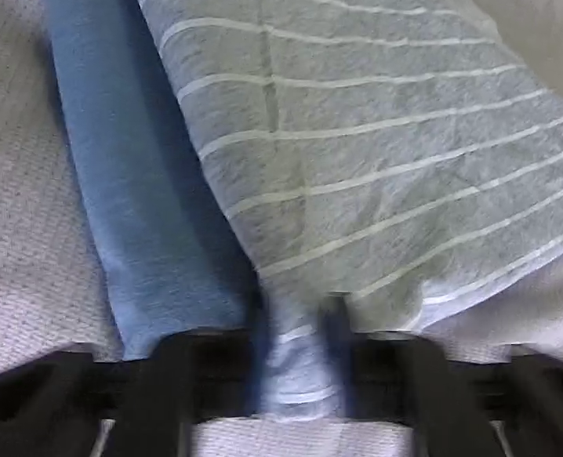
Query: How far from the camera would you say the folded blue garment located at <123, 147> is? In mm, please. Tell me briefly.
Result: The z-distance from the camera to the folded blue garment located at <123, 147> is 161 mm.
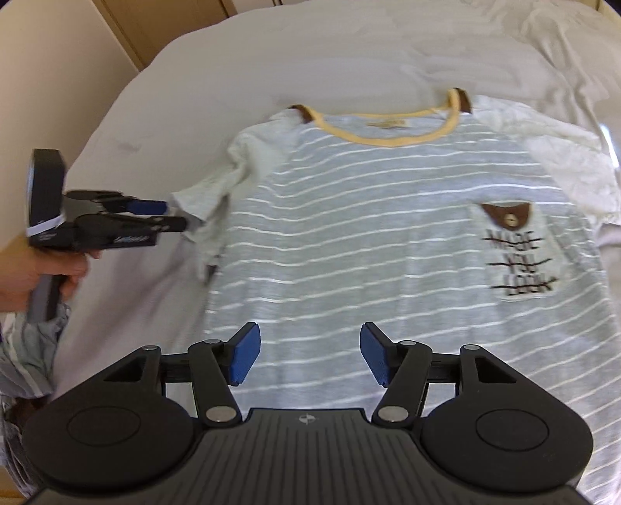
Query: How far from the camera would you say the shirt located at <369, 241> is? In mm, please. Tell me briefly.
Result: The z-distance from the camera to the shirt located at <369, 241> is 273 mm.
